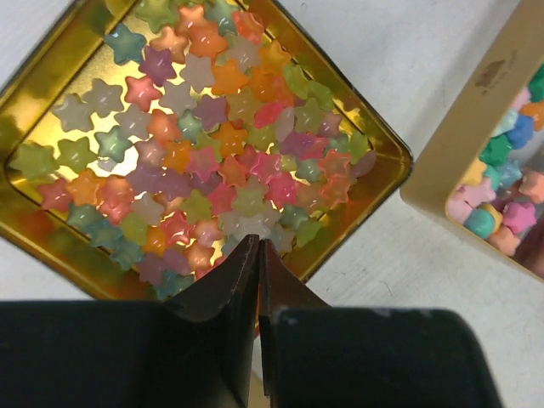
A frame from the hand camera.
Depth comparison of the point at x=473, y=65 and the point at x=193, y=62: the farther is the point at x=473, y=65.
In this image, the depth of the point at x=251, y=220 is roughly 215 mm.
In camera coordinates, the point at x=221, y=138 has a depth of 198 mm.
